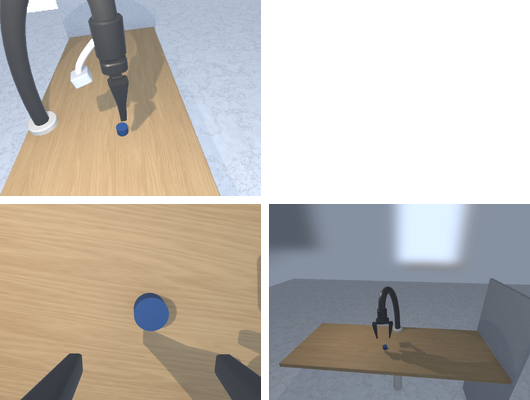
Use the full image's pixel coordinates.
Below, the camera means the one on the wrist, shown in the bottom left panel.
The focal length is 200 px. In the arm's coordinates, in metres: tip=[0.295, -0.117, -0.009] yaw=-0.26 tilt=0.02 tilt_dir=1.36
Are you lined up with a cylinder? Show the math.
Cylinder: pixel (150, 312)
Going straight down, the gripper lands at: (142, 320)
Offset right in the image ≈ 0.008 m
Offset up in the image ≈ 0.008 m
Image right, in the arm's axes = (cos(yaw), sin(yaw)) = (cos(-0.26), sin(-0.26)) = (0.966, -0.257)
Image up, in the arm's axes = (-sin(yaw), cos(yaw)) = (0.257, 0.966)
Move = offset right × image right + offset up × image up = 0.008 × (0.966, -0.257) + 0.008 × (0.257, 0.966) = (0.010, 0.006) m
Goal = tip + move = (0.295, -0.117) + (0.010, 0.006) = (0.305, -0.111) m
Distance to move = √(0.010² + 0.006²) = 0.012 m
Lined up (within 0.02 m)? 0.012 < 0.02, so yes
